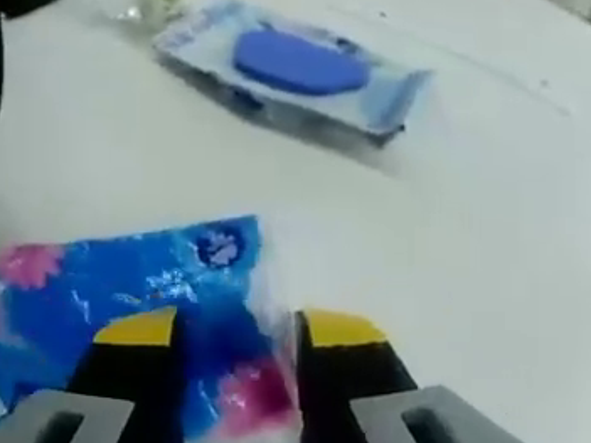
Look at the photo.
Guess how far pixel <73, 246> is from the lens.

Depth: 13.5 cm.

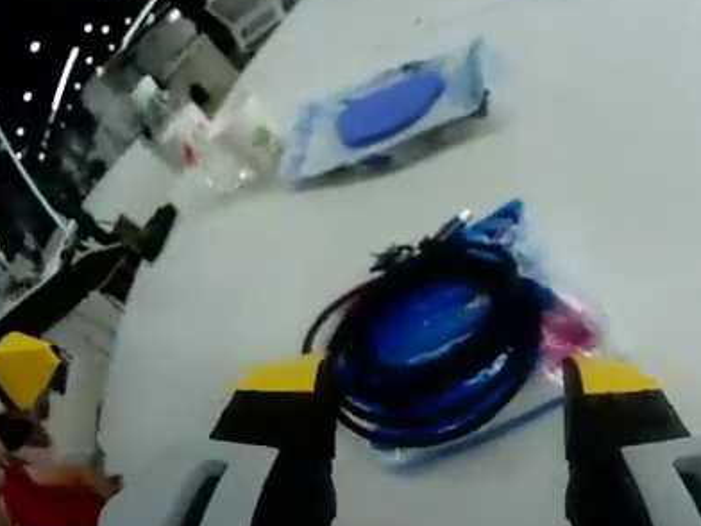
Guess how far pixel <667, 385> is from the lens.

Depth: 10.7 cm.

